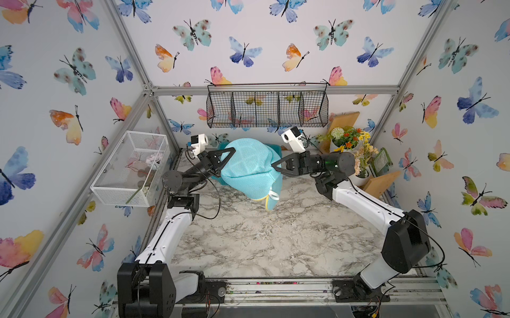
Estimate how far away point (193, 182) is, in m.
0.601
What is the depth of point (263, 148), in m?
0.607
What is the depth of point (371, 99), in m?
1.020
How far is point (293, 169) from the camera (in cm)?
56.4
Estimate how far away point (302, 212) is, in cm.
97.0
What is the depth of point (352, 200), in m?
0.548
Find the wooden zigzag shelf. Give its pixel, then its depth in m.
(348, 120), 0.999 m
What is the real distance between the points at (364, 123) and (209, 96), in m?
0.844
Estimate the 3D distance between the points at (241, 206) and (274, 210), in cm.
16.7
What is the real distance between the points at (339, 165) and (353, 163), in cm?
4.7
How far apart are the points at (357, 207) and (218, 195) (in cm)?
69.3
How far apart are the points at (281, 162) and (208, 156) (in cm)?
22.1
